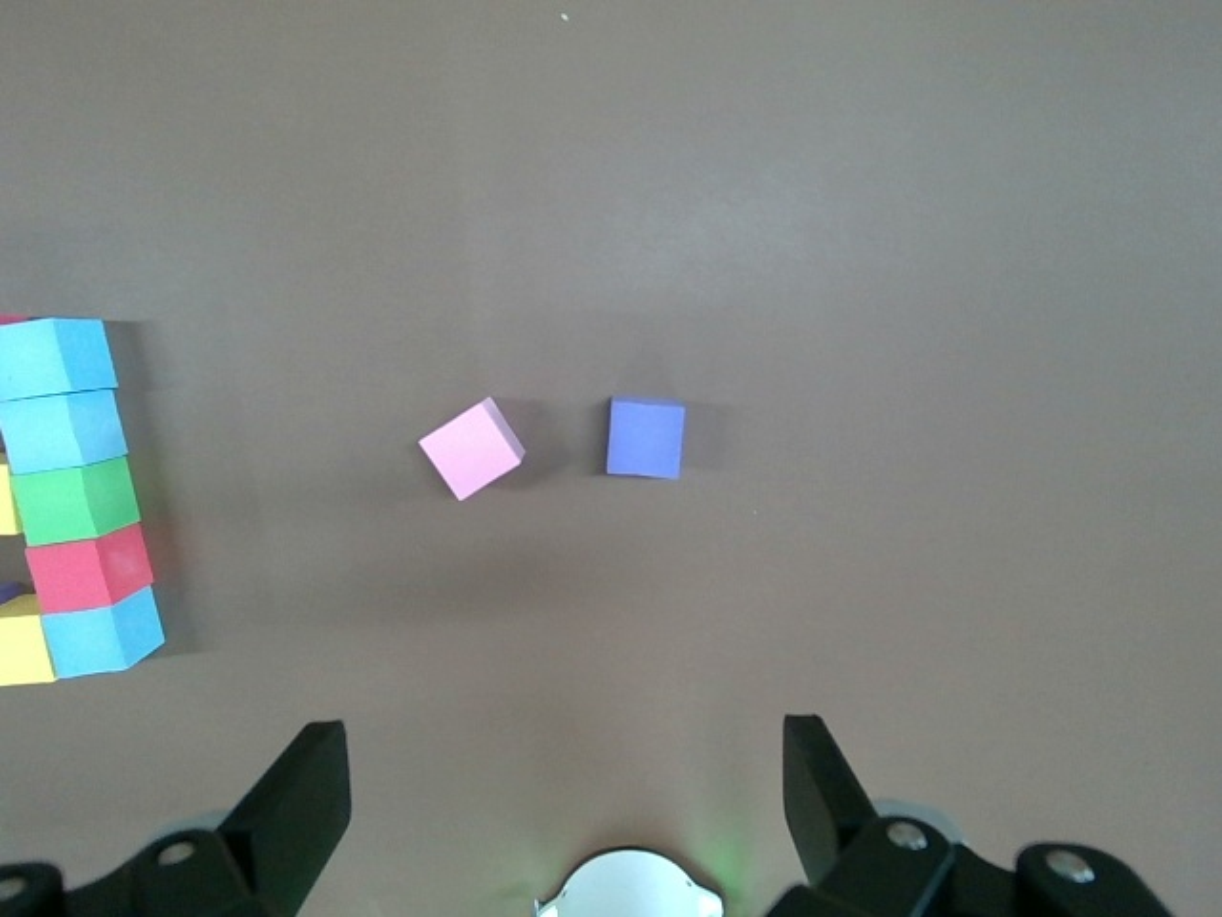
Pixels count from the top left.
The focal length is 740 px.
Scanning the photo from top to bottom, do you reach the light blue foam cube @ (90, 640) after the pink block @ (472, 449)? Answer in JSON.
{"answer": "yes"}

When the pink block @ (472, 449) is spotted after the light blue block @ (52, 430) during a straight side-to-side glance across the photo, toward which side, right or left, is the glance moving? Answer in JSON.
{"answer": "right"}

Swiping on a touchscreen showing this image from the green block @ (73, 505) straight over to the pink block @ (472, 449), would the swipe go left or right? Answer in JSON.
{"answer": "right"}

